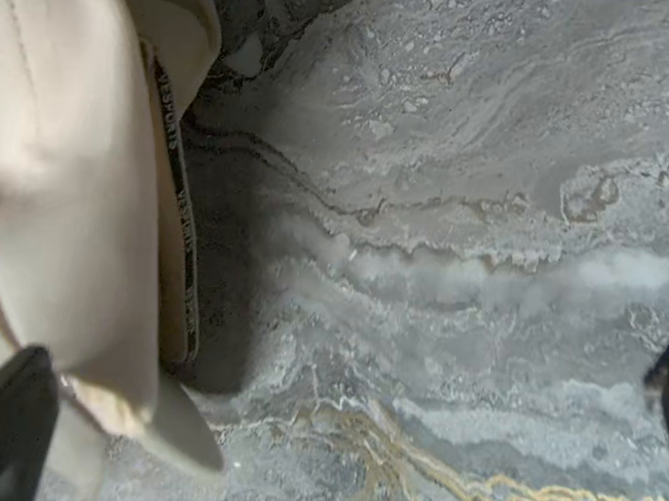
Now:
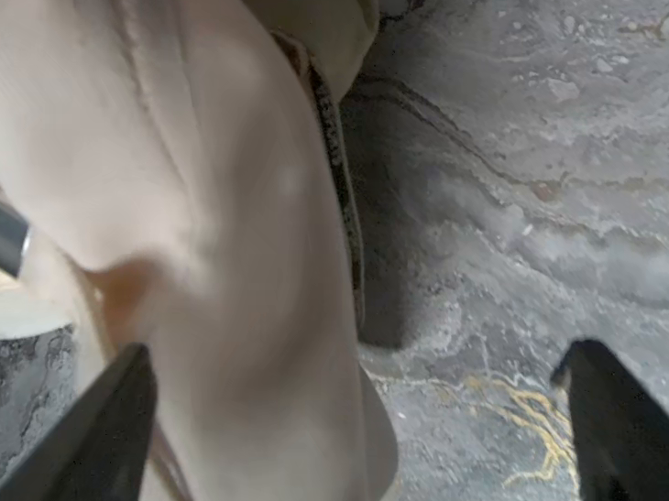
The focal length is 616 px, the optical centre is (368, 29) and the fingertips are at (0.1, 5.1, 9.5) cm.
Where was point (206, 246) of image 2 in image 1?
[48, 149]
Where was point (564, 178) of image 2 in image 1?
[382, 204]
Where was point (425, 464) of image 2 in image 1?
out of view
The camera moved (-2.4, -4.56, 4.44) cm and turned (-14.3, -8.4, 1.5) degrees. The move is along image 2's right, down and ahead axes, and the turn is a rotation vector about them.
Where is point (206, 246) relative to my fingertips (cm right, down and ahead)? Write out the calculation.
Match in image 1: (48, 149)
Lens distortion: small
With the camera's turn undone = (48, 149) rotated by (14.3, 8.4, -1.5) degrees = (161, -2)
Shift in y = -2 - 246 = -248 px
Pixels from centre = -2 - 29 = -31 px
Depth = (focal length * move down - pixels from centre * move ahead) / shift = (616 * (-4.56) - (-31) * 4.44) / (-248) = (-2808.96 - (-137.64)) / (-248) = -2671.32 / (-248) = 10.8 cm
Right of the camera ~ -2.8 cm
Down from the camera ~ 3.5 cm
From the fingertips = (right, down, depth) - fingertips = (-2.8, 3.5, 10.8) - (0.1, 5.1, 9.5) = (-2.9, -1.6, 1.3) cm
Between the fingers? no
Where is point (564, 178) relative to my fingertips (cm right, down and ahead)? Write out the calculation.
Match in image 1: (382, 204)
Lens distortion: small
With the camera's turn undone = (382, 204) rotated by (14.3, 8.4, -1.5) degrees = (474, 45)
Shift in y = 45 - 178 = -133 px
Pixels from centre = 45 - 29 = 16 px
Depth = (focal length * move down - pixels from centre * move ahead) / shift = (616 * (-4.56) - 16 * 4.44) / (-133) = (-2808.96 - 71.04) / (-133) = -2880 / (-133) = 21.7 cm
Right of the camera ~ 6.9 cm
Down from the camera ~ 4.9 cm
From the fingertips = (right, down, depth) - fingertips = (6.9, 4.9, 21.7) - (0.1, 5.1, 9.5) = (6.8, -0.2, 12.2) cm
Between the fingers? no
